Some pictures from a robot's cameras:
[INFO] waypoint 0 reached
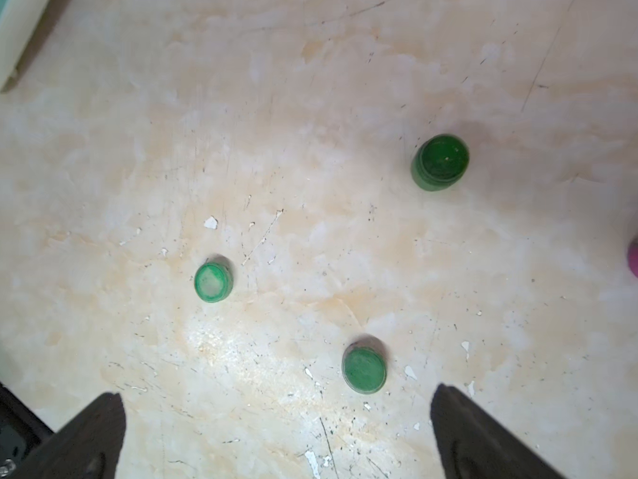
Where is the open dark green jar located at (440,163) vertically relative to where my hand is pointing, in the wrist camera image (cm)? up: 2.8
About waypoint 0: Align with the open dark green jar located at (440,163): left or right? right
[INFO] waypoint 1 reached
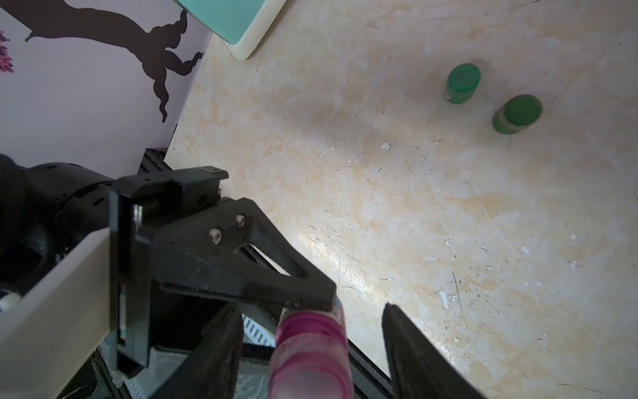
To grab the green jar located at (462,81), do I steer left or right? right
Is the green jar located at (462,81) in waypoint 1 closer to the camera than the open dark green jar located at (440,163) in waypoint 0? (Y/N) N.
